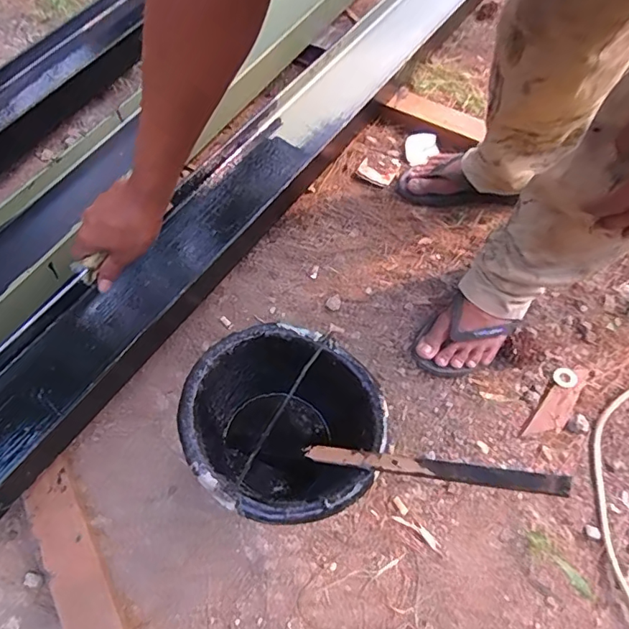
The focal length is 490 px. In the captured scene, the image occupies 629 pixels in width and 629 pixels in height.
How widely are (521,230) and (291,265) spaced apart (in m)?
0.37

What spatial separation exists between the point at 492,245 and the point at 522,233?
0.270 feet

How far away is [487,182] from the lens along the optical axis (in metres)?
0.97

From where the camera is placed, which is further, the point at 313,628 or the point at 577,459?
the point at 577,459

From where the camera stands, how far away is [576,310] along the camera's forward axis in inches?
35.58

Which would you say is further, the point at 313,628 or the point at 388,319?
the point at 388,319

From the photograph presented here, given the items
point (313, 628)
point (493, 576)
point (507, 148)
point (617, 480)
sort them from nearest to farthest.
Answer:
point (313, 628) < point (493, 576) < point (617, 480) < point (507, 148)

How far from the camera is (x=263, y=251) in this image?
36.34 inches

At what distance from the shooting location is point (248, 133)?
3.068ft

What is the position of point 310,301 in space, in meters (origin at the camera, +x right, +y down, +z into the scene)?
(-0.015, -0.020, 0.881)

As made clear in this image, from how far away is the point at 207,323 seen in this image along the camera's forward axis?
0.84m

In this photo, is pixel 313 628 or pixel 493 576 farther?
pixel 493 576

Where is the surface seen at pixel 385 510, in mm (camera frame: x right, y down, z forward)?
(97, 286, 736)

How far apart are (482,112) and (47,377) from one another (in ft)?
3.42

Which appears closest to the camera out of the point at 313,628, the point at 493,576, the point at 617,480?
the point at 313,628

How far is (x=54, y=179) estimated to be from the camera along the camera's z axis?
832 millimetres

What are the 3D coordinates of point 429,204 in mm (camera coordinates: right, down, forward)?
(208, -209, 997)

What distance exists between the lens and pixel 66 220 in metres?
0.88

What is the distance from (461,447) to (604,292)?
0.39 meters

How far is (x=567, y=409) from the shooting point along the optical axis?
81.6 centimetres

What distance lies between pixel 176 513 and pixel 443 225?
0.70 metres

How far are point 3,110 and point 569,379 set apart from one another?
3.881ft

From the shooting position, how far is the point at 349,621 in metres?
0.66
